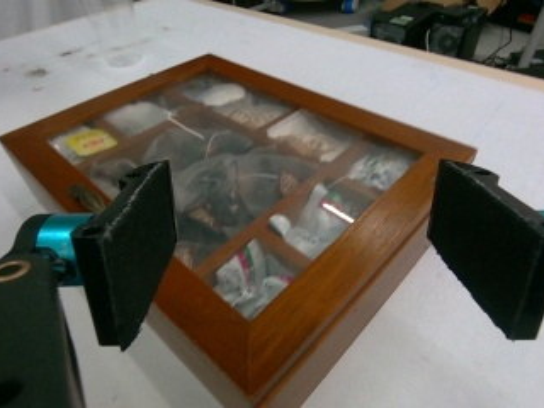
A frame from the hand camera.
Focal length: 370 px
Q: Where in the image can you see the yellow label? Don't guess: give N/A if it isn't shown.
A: column 90, row 141
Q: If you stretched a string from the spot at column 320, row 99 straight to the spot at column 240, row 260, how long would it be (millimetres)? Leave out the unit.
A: 157
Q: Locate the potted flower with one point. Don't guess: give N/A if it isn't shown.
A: N/A
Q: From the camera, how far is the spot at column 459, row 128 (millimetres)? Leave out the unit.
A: 358
